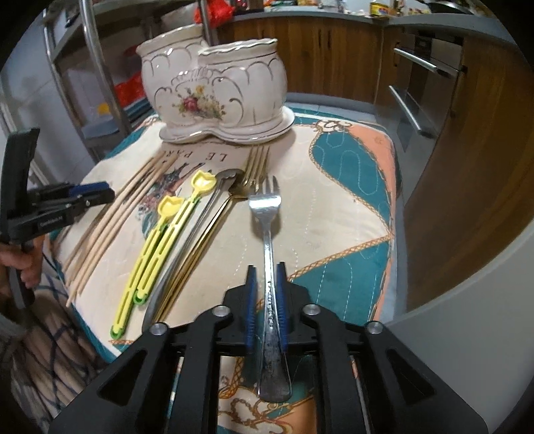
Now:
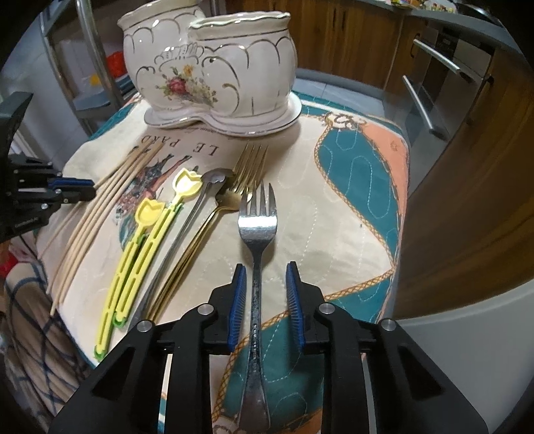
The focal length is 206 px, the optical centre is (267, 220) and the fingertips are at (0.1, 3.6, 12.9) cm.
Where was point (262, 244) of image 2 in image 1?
[270, 215]
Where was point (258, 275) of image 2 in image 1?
[269, 241]
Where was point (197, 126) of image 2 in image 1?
[207, 140]
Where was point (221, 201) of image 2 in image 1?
[234, 192]
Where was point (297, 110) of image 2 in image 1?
[290, 119]
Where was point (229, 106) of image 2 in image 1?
[235, 117]
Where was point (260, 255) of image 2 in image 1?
[269, 223]
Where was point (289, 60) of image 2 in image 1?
[280, 77]
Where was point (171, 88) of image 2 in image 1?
[185, 106]
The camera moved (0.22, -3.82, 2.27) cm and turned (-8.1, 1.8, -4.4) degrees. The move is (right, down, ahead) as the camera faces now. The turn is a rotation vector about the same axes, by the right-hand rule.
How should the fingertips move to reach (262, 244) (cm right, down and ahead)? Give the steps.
Match in image 1: (270, 215)
Lens distortion: small
With the camera's turn undone = (270, 215) rotated by (8.1, -1.8, 4.4) degrees = (265, 186)
Parallax in y = 186 - 244 = -58 px
Pixels from centre = 186 - 220 = -34 px
Depth = (focal length * move down - pixels from centre * move ahead) / parallax = (206 * (-3.82) - (-34) * 2.27) / (-58) = (-786.92 - (-77.18)) / (-58) = -709.74 / (-58) = 12.2 cm
Right of the camera = (x - centre x) * depth / focal length = (262 - 267) * 12.2 / 206 = -0.3 cm
Down from the camera = (y - centre y) * depth / focal length = (244 - 220) * 12.2 / 206 = 1.4 cm
Offset = (right, down, depth) - fingertips = (-0.3, 1.4, 12.2) - (0.1, 3.6, 12.9) = (-0.4, -2.2, -0.7) cm
Is that point where the fingertips would close? no
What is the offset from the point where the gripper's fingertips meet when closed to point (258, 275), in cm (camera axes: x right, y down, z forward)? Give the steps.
Match in image 1: (269, 241)
Lens distortion: small
With the camera's turn undone = (269, 241) rotated by (8.1, -1.8, 4.4) degrees = (262, 212)
Parallax in y = 212 - 275 = -63 px
Pixels from centre = 212 - 220 = -8 px
Depth = (focal length * move down - pixels from centre * move ahead) / parallax = (206 * (-3.82) - (-8) * 2.27) / (-63) = (-786.92 - (-18.16)) / (-63) = -768.76 / (-63) = 12.2 cm
Right of the camera = (x - centre x) * depth / focal length = (258 - 267) * 12.2 / 206 = -0.5 cm
Down from the camera = (y - centre y) * depth / focal length = (275 - 220) * 12.2 / 206 = 3.3 cm
Offset = (right, down, depth) - fingertips = (-0.5, 3.3, 12.2) - (0.1, 3.6, 12.9) = (-0.6, -0.3, -0.7) cm
Is that point where the fingertips would close? yes
